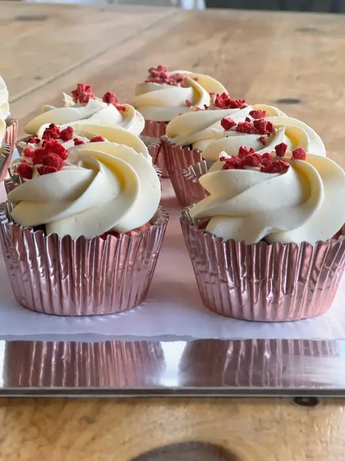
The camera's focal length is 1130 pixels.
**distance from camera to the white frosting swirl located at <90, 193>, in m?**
It's 0.487 m away.

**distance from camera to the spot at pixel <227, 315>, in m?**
It's 0.497 m away.

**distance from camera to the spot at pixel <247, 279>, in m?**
It's 0.489 m away.

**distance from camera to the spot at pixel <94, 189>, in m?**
It's 0.489 m away.

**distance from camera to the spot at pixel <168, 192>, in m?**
It's 0.658 m away.

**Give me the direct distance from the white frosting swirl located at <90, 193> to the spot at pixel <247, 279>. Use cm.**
I get 7.7 cm.

